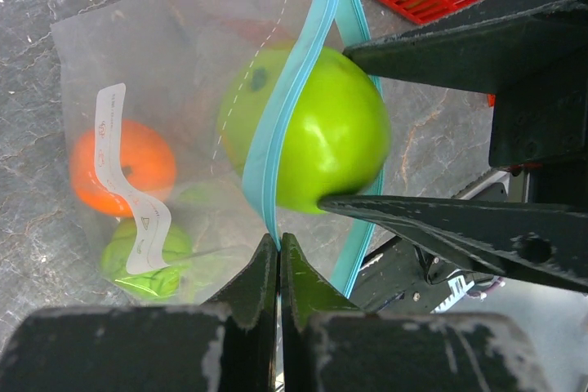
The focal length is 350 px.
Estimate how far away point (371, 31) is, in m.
0.439
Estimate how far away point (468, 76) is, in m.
0.156
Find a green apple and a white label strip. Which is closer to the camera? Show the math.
Green apple: at (335, 151), depth ≈ 14.3 cm
White label strip: at (149, 210), depth ≈ 30.1 cm
Comparison: 14.3 < 30.1
Answer: green apple
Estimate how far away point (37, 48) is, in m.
0.286
